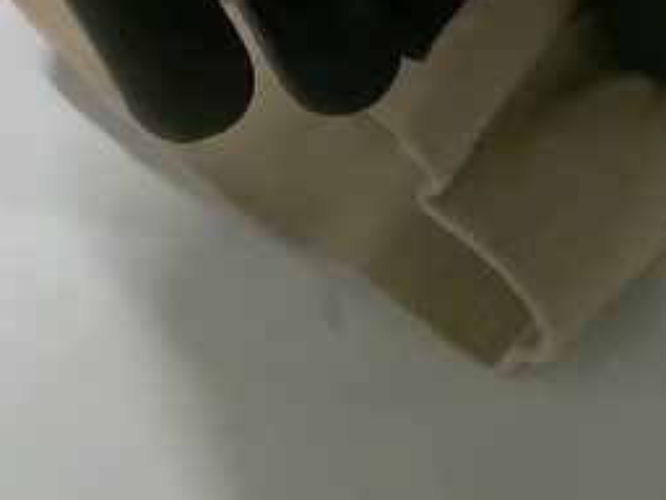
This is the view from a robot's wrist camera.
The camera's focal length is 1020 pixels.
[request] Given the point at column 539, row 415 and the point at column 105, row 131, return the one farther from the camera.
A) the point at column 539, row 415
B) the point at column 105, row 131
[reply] B
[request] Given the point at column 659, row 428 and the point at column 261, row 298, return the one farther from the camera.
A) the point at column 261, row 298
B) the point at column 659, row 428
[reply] A
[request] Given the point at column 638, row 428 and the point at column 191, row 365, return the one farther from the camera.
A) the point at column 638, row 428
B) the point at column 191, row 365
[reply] B
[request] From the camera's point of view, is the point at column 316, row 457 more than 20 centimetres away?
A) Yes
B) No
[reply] A
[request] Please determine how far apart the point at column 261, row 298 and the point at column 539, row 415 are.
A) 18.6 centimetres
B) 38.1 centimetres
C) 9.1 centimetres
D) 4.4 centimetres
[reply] C
